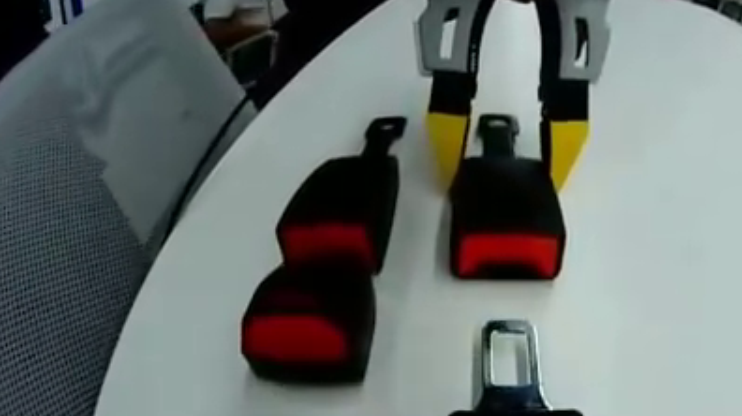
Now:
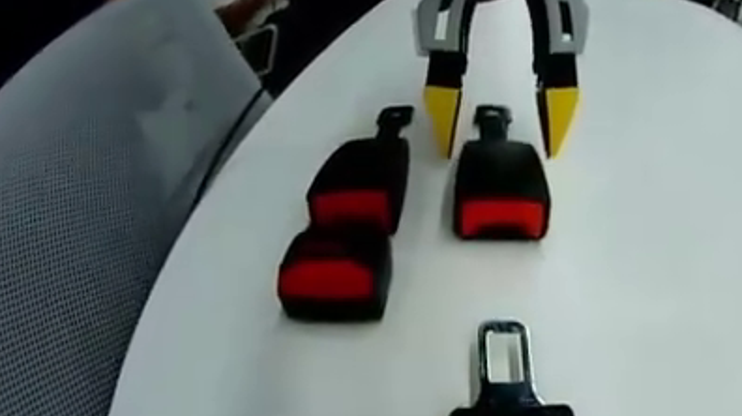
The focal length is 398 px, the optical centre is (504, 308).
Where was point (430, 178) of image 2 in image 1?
[423, 204]
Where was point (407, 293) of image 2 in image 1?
[395, 346]
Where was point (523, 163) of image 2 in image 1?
[533, 187]
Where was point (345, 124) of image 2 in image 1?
[332, 138]
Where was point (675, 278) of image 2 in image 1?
[705, 321]
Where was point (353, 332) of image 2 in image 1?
[329, 396]
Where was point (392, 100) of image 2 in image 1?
[384, 110]
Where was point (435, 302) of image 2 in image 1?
[428, 358]
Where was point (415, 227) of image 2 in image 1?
[404, 263]
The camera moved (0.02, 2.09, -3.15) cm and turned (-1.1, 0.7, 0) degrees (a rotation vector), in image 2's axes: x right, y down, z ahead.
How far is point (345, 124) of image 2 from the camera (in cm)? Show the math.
Match in image 1: (332, 138)
Lens distortion: too large to triangulate
Depth ≈ 28.6 cm
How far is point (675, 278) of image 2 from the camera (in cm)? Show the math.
Match in image 1: (705, 321)
Lens distortion: too large to triangulate
Depth ≈ 22.0 cm
